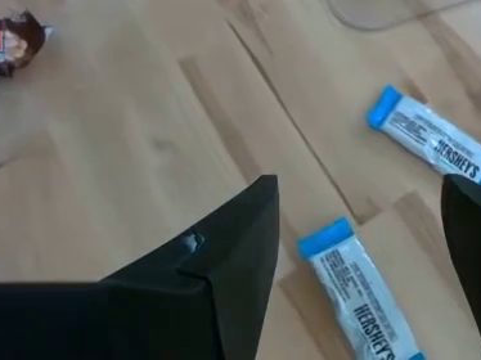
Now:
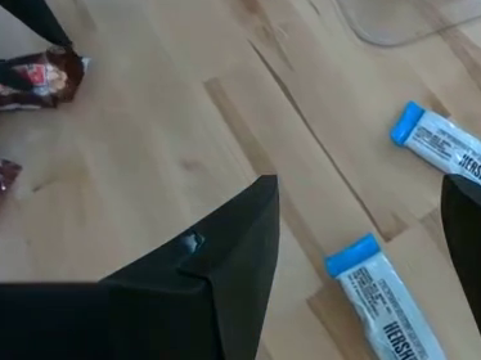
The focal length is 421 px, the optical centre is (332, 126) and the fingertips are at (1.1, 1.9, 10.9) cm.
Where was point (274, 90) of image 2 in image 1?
[251, 71]
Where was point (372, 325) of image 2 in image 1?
[343, 308]
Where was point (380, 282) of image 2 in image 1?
[351, 265]
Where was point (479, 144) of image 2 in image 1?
[454, 130]
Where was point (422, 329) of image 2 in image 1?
[392, 312]
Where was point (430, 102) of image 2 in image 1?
[407, 87]
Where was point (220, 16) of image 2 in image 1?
out of view
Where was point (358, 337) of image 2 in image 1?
[329, 320]
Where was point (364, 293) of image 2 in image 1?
[336, 276]
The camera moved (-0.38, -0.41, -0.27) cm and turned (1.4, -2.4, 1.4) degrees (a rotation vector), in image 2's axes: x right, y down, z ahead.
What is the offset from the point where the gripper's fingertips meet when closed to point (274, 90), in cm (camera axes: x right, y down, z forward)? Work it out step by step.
Match in image 1: (251, 71)
Lens distortion: small
Without the rotation = (251, 71) rotated by (-1.4, 2.4, -1.4) degrees = (268, 84)
Shift in x = 268 - 274 = -6 px, too small to triangulate
Estimated depth: about 28.7 cm
Right of the camera = (x - centre x) * depth / focal length = (274 - 332) * 28.7 / 421 = -4.0 cm
Down from the camera = (y - centre y) * depth / focal length = (90 - 126) * 28.7 / 421 = -2.5 cm
From the fingertips = (right, down, depth) - fingertips = (-4.0, -2.5, 28.7) - (1.1, 1.9, 10.9) = (-5.1, -4.4, 17.8) cm
Between the fingers? no
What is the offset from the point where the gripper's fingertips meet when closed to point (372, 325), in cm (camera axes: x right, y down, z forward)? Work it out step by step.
Match in image 1: (343, 308)
Lens distortion: small
Without the rotation = (343, 308) rotated by (-1.4, 2.4, -1.4) degrees = (366, 320)
Shift in x = 366 - 372 = -6 px, too small to triangulate
Estimated depth: about 22.3 cm
Right of the camera: about 2.2 cm
Down from the camera: about 10.7 cm
From the fingertips = (right, down, depth) - fingertips = (2.2, 10.7, 22.3) - (1.1, 1.9, 10.9) = (1.1, 8.8, 11.4) cm
Between the fingers? no
